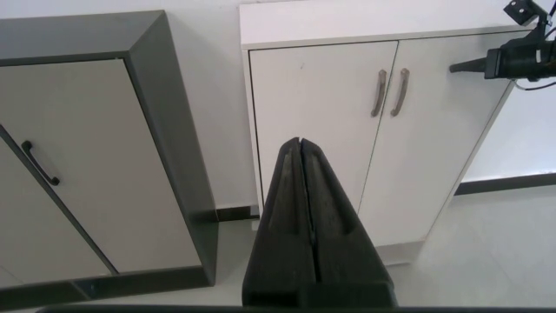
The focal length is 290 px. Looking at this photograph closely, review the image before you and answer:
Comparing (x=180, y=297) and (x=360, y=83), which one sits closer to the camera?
(x=360, y=83)

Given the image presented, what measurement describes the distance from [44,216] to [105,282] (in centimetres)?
31.6

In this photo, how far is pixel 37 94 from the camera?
41.0 centimetres

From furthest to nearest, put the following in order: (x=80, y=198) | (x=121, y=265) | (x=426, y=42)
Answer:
(x=121, y=265)
(x=80, y=198)
(x=426, y=42)

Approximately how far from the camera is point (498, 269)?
83.2cm

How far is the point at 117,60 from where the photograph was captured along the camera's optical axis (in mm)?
393

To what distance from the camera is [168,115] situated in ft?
1.761

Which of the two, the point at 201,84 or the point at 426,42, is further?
the point at 201,84

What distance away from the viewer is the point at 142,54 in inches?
17.21

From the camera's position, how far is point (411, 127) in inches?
20.30

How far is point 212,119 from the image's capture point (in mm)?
735

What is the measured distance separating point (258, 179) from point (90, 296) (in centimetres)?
62.3

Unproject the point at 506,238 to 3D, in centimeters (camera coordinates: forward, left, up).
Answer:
(89.9, -73.2, -25.2)

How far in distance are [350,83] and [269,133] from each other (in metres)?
0.153

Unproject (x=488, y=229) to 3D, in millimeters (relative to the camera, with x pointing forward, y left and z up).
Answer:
(923, -695, -227)

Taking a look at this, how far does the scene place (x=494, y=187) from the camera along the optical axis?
1.036m

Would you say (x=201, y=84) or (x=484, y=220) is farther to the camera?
(x=484, y=220)

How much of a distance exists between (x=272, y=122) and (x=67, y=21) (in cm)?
42.9

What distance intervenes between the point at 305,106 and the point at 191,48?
32.3 cm

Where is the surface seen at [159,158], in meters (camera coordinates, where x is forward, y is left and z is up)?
(0.503, 0.208, 0.002)

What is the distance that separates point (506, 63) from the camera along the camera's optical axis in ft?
1.286

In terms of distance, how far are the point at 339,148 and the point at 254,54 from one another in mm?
228

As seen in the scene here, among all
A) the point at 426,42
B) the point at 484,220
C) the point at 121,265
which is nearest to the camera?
the point at 426,42
